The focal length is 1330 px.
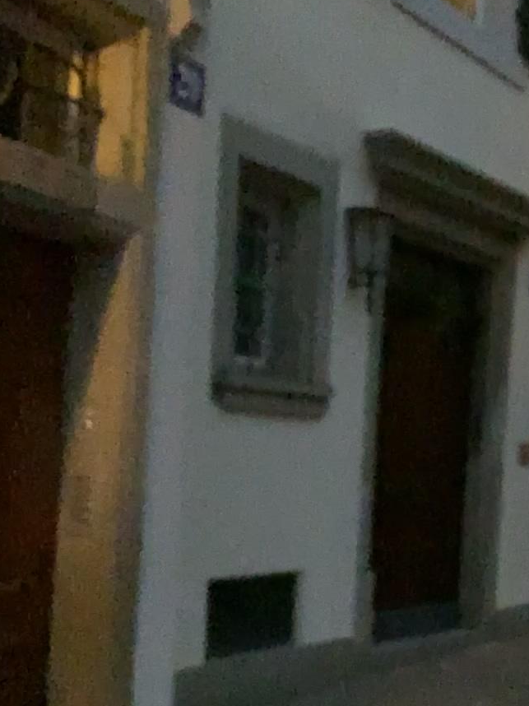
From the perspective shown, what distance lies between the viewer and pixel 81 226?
3.80 metres

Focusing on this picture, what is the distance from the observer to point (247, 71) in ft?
16.4

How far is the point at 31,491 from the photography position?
12.5 feet

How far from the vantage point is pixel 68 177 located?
3612 millimetres

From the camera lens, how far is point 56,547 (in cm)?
383
